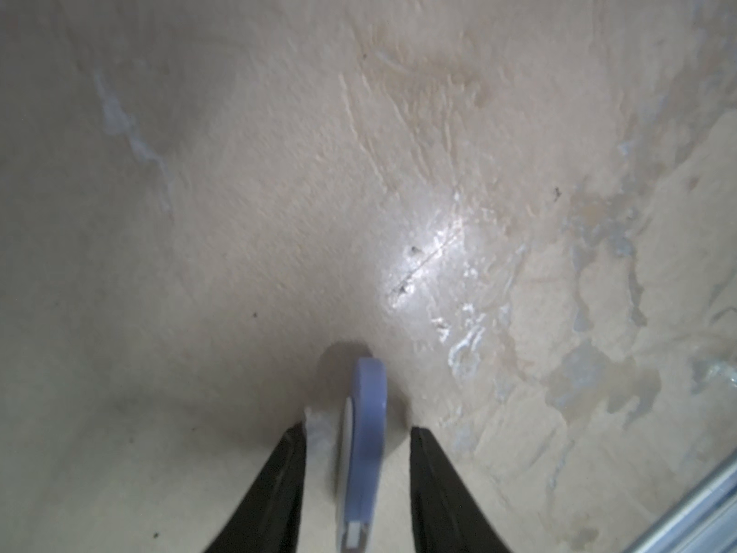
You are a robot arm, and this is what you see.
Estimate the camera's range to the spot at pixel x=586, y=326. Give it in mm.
Roughly 102 millimetres.
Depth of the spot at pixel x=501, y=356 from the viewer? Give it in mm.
Close to 100 millimetres.
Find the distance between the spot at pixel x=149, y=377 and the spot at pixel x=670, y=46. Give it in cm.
About 16.0 centimetres, straight-line.
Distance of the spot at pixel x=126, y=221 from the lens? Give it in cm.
7.2 centimetres.
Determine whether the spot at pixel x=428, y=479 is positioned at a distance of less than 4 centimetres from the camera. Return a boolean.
false
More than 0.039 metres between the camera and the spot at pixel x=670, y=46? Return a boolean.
true
